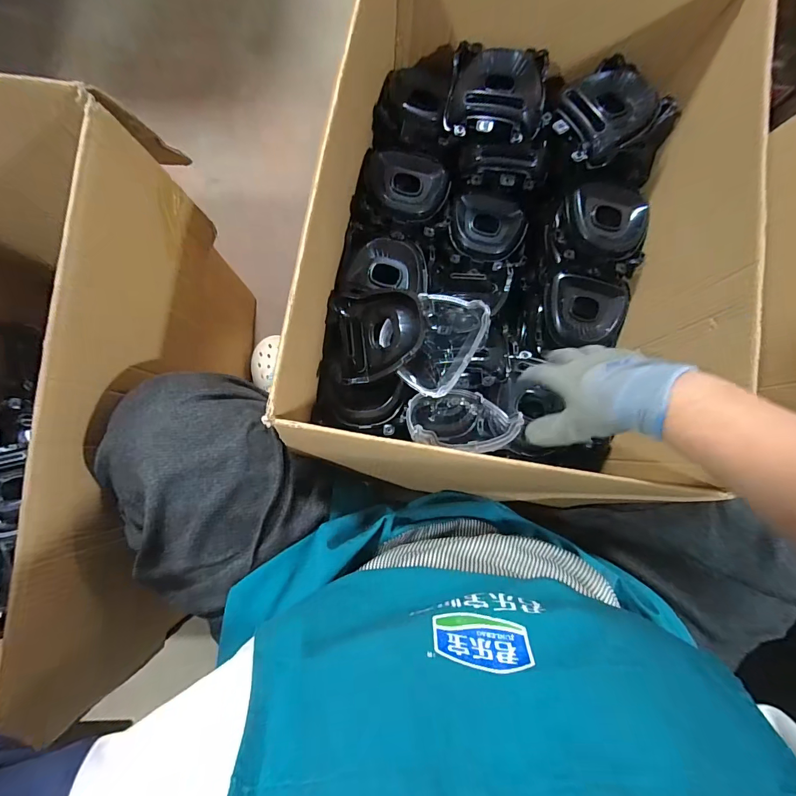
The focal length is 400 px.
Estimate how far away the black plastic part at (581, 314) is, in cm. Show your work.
Endpoints: (543, 310), (627, 310)
Actual span ≈ 12.8 cm
Span in pixels = 627 - 543 = 84 px
Depth = focal length × actual span / span in pixels = 400 × 12.8 / 84 = 61.0 cm
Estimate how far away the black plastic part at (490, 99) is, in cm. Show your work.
Endpoints: (448, 95), (545, 94)
Actual span ≈ 13.9 cm
Span in pixels = √((545 - 448)² + (95 - 94)²) = 97 px
Depth = focal length × actual span / span in pixels = 400 × 13.9 / 97 = 57.3 cm
